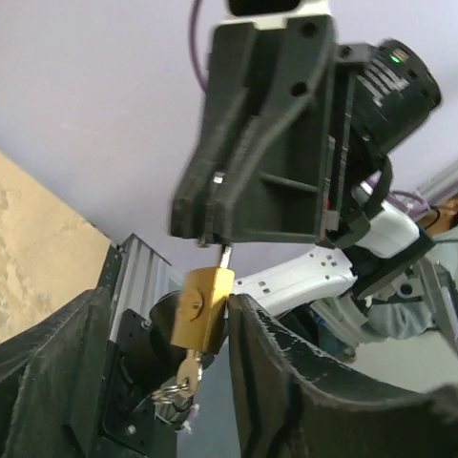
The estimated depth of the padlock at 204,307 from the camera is 15.0 cm.
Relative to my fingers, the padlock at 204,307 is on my right.
